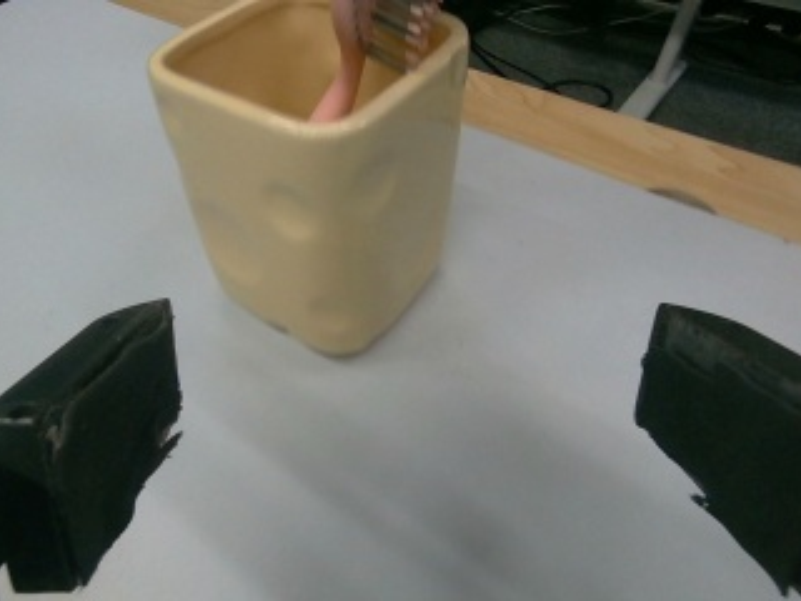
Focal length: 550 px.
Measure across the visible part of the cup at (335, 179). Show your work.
True size ≈ 9.5 cm
Endpoints: (183, 179), (451, 179)
Apparent size = 451 - 183 = 268 px
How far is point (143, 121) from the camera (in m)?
0.345
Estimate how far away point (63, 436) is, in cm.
6.1
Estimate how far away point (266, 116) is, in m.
0.144
